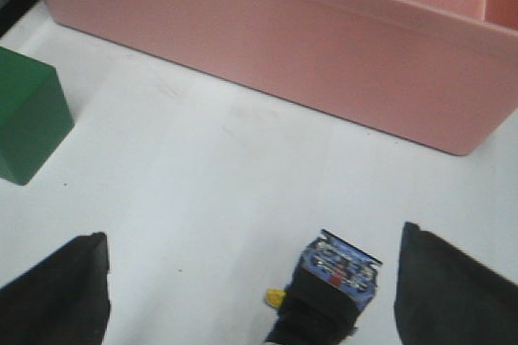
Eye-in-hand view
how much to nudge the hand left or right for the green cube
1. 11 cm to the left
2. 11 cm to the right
1. 11 cm to the left
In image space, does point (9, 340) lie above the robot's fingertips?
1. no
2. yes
1. no
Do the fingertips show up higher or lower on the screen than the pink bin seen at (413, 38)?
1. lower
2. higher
1. lower
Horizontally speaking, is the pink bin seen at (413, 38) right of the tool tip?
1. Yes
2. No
1. Yes
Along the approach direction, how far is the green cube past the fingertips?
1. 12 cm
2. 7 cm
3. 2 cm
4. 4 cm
1. 12 cm
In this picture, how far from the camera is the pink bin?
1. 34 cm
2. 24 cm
2. 24 cm
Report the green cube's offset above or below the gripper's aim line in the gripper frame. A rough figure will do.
1 cm up
